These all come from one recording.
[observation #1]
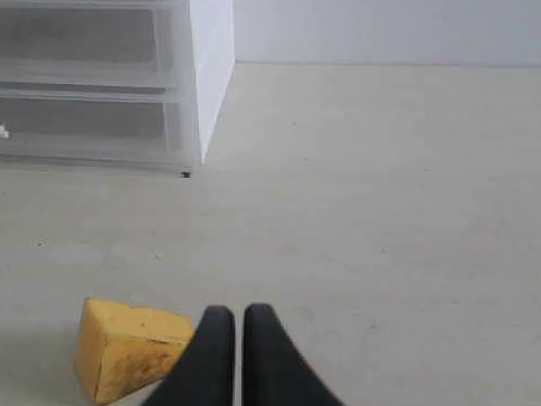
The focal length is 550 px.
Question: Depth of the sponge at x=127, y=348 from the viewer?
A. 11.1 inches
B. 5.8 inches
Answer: A

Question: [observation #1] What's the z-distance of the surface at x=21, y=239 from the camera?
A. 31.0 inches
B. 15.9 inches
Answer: B

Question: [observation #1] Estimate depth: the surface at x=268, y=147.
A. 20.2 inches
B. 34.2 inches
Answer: A

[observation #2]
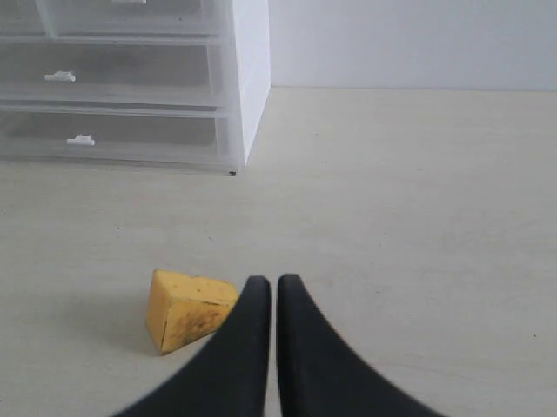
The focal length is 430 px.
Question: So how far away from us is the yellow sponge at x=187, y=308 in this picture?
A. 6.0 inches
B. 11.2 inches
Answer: B

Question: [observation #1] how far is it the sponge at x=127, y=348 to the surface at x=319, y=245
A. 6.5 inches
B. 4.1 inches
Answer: A

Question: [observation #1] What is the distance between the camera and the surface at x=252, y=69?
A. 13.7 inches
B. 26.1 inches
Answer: B

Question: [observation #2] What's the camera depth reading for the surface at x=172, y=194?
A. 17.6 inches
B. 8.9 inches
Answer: A

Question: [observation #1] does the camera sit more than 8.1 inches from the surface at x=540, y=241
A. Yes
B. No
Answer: A

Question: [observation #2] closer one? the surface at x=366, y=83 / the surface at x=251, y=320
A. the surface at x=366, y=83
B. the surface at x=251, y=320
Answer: B

